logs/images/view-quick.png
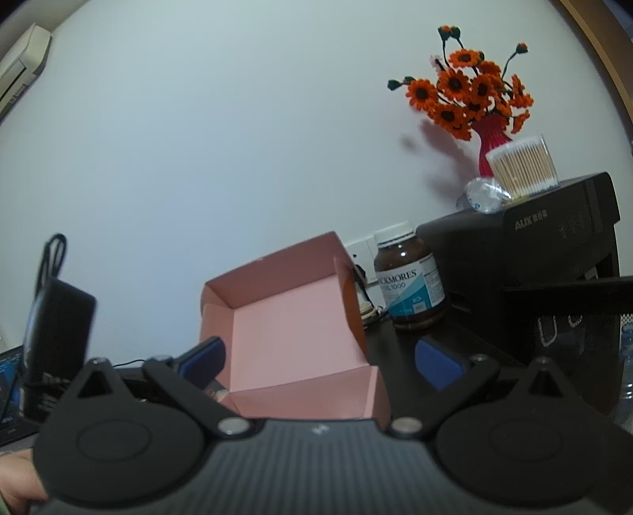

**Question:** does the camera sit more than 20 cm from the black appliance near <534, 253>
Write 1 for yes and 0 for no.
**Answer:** 1

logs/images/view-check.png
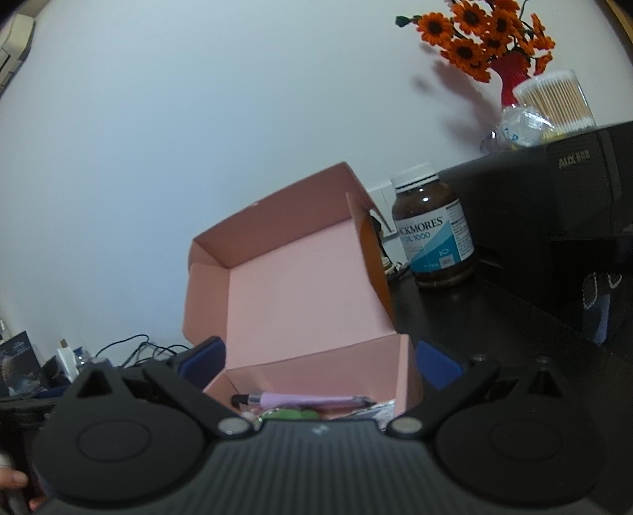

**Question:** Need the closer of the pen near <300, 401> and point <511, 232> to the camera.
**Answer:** the pen near <300, 401>

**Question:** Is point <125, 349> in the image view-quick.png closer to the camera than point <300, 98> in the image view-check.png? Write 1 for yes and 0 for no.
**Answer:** 0

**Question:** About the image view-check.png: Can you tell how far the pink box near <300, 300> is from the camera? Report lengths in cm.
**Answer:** about 24.8 cm

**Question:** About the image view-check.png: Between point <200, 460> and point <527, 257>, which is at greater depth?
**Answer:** point <527, 257>

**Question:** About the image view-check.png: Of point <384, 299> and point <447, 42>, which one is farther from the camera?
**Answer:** point <447, 42>

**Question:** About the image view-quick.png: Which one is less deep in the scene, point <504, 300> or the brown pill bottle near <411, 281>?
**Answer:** point <504, 300>

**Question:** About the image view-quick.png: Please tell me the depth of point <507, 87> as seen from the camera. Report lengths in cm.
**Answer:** about 43.4 cm

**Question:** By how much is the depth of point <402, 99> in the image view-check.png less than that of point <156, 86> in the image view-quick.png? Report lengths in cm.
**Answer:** 8.9 cm

